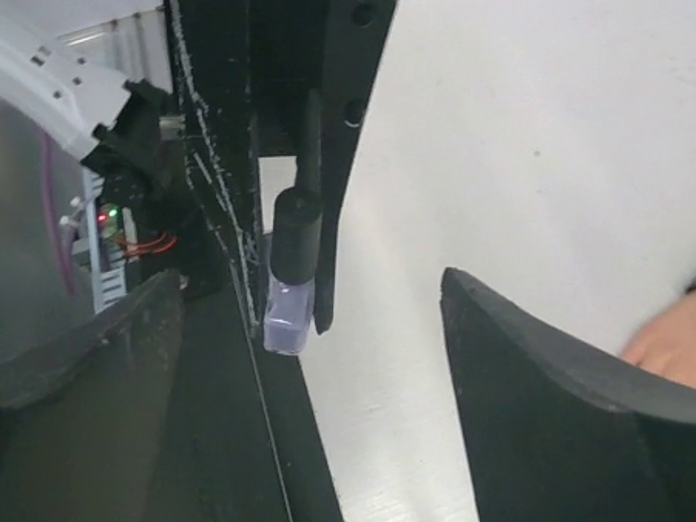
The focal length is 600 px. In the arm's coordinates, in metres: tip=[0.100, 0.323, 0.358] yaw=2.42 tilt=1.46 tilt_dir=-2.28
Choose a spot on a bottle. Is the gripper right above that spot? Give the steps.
Bottle: at (287, 314)
Spot straight below the gripper: (371, 494)
Offset right in the picture ≈ -0.014 m
Offset up in the picture ≈ 0.014 m
Picture right, in the arm's axes = (cos(yaw), sin(yaw)) = (cos(2.42), sin(2.42)) = (-0.751, 0.661)
Picture up, in the arm's axes = (-sin(yaw), cos(yaw)) = (-0.661, -0.751)
Move = offset right × picture right + offset up × picture up = -0.014 × (-0.751, 0.661) + 0.014 × (-0.661, -0.751) = (0.001, -0.020) m
Goal = tip + move = (0.100, 0.323) + (0.001, -0.020) = (0.101, 0.303) m
Length of the move = √(0.001² + (-0.020)²) = 0.02002 m
Lined up (within 0.02 m)? 0.02002 ≥ 0.02, so no
